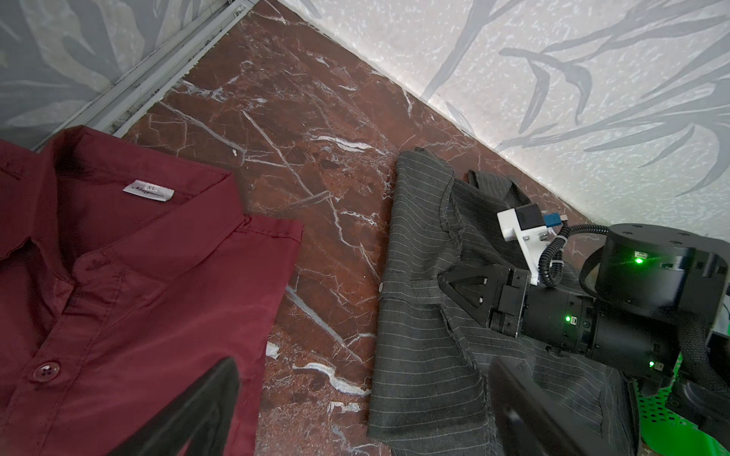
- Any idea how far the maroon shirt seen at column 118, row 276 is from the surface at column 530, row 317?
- Roughly 381 mm
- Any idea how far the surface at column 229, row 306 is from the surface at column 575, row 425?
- Roughly 239 mm
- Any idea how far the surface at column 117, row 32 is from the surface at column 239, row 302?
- Roughly 350 mm
